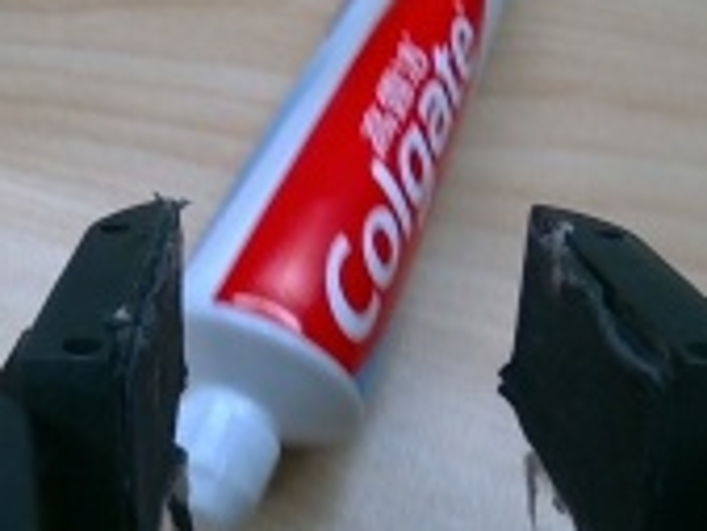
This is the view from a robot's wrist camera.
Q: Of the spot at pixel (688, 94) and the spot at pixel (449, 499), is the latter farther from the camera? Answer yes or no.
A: No
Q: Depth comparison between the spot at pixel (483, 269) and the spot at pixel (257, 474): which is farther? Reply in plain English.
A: Comparing the spot at pixel (483, 269) with the spot at pixel (257, 474), the object at greater depth is the spot at pixel (483, 269).
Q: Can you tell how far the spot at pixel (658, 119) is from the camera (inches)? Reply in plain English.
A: The range from the camera to the spot at pixel (658, 119) is 8.5 inches.
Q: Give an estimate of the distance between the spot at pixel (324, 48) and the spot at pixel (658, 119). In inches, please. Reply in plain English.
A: In the real scene, the spot at pixel (324, 48) and the spot at pixel (658, 119) are separated by 3.4 inches, point to point.
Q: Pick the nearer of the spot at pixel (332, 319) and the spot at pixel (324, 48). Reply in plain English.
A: In this photo, of the spot at pixel (332, 319) and the spot at pixel (324, 48), the one closer to the camera is the spot at pixel (332, 319).
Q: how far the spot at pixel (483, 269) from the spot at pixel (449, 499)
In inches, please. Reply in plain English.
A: The distance of the spot at pixel (483, 269) from the spot at pixel (449, 499) is about 1.9 inches.
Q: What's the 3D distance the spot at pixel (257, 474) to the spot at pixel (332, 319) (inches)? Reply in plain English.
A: Measured point to point, the spot at pixel (257, 474) and the spot at pixel (332, 319) are 1.0 inches apart.
